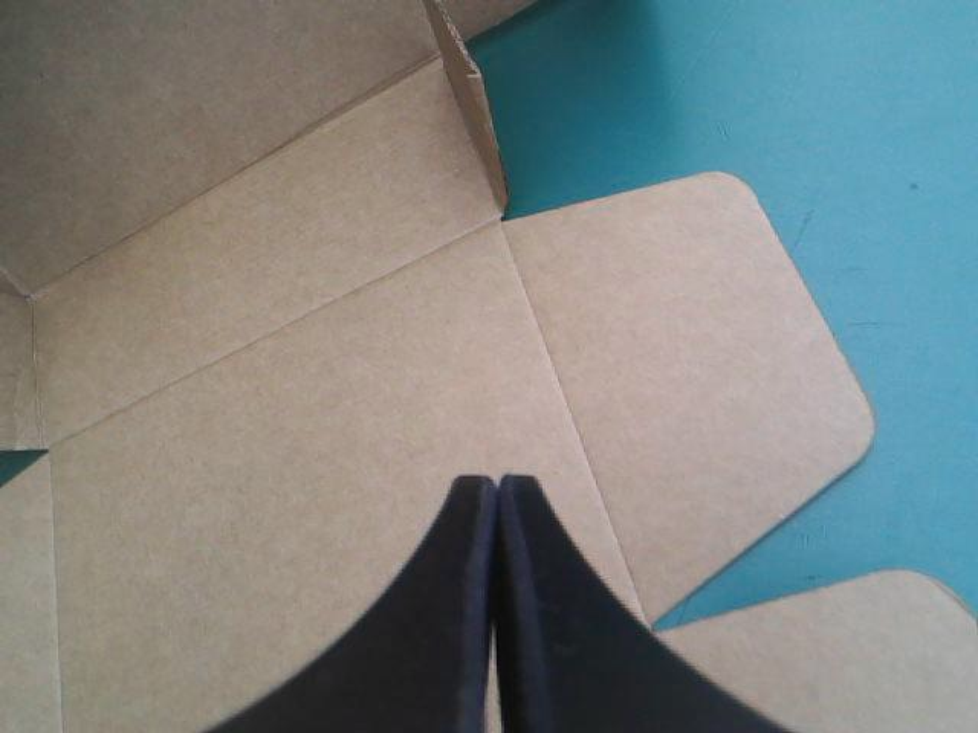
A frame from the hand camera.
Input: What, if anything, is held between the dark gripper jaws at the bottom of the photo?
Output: The gripper jaws are closed together with nothing visible between them.
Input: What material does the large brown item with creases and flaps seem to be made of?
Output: Brown cardboard
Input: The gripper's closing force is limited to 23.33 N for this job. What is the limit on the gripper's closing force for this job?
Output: The gripper's closing force is limited to 23.33 N.
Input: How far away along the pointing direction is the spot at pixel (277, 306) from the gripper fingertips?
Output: 9.9 in
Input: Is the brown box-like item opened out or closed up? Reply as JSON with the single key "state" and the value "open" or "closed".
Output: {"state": "open"}
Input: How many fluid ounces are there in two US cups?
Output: There are 16 US fluid ounces in two US cups.
